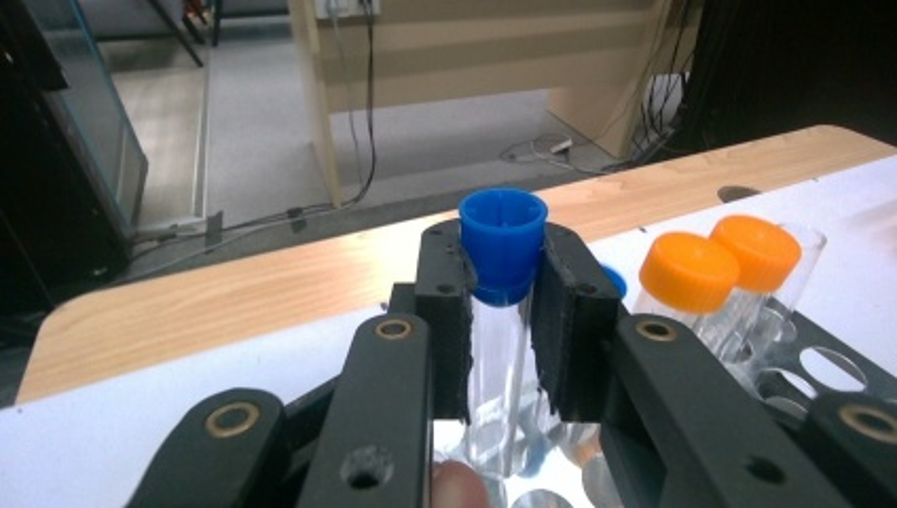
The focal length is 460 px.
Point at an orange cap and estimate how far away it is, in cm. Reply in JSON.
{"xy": [690, 269], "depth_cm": 10.9}
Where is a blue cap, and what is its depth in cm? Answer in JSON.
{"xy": [502, 212], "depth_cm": 11.9}
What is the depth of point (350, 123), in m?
1.576
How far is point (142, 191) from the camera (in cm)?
152.8
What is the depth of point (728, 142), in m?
1.332
